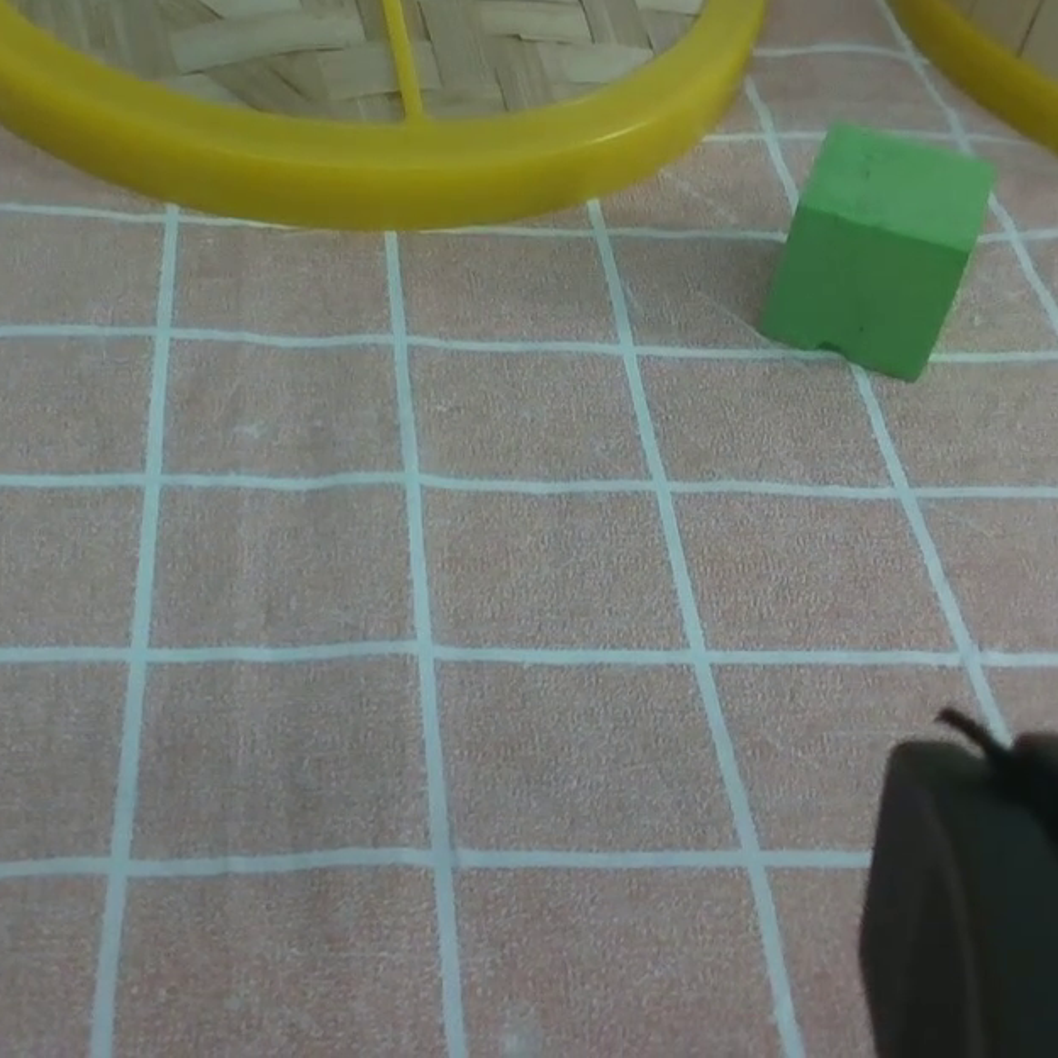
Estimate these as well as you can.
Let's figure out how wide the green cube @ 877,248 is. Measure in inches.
Close to 1.4 in.
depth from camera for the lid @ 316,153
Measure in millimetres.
Maybe 329 mm.
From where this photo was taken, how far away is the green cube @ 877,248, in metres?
Maybe 0.303 m.
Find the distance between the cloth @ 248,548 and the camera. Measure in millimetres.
I'd estimate 272 mm.
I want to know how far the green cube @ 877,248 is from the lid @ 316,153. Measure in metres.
That's roughly 0.118 m.
